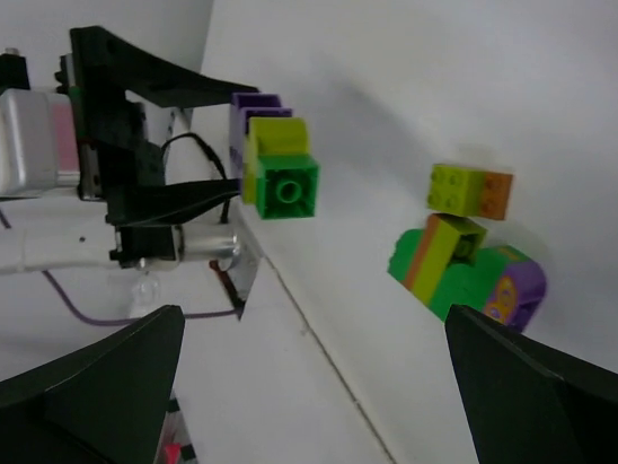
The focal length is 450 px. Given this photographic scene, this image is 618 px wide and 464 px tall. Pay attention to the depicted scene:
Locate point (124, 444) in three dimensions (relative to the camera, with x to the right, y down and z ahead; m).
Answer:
(-0.043, 0.049, 0.102)

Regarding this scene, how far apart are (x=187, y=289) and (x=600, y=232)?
0.72 meters

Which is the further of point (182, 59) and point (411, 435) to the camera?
point (182, 59)

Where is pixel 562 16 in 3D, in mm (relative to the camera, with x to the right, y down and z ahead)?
(152, -129, 263)

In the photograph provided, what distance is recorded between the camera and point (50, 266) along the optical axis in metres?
0.53

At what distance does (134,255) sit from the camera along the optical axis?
55.2 cm

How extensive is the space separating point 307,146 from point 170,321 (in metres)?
0.15

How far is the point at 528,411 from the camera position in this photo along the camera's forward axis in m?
0.09

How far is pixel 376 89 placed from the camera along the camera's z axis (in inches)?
15.70

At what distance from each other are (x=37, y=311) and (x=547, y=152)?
114.2cm

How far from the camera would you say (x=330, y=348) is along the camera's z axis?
1.552ft

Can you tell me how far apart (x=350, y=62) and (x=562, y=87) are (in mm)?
212

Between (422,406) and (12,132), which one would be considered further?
(422,406)

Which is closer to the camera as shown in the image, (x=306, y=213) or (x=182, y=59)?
(x=306, y=213)

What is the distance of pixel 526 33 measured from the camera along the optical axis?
28.2cm

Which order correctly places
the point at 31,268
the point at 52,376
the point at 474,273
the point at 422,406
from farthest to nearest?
the point at 31,268 > the point at 422,406 > the point at 474,273 > the point at 52,376

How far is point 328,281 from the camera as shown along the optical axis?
18.59 inches

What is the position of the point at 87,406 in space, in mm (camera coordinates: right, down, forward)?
(-43, 34, 86)

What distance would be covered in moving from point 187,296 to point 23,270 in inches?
13.81

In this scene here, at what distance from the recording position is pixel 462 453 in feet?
1.10

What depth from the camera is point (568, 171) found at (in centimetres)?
26.2

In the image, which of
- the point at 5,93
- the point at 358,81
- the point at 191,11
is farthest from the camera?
the point at 191,11

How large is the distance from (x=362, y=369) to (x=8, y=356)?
105.2 centimetres
